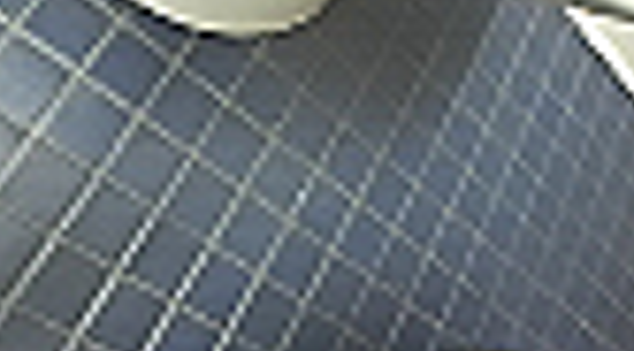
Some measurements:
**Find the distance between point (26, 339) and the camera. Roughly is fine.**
around 50cm

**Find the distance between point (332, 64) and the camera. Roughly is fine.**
around 64cm

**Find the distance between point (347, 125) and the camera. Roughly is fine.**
around 64cm

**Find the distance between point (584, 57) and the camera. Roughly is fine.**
around 84cm

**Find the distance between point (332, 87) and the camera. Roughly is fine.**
around 63cm

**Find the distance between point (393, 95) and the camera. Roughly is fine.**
around 67cm

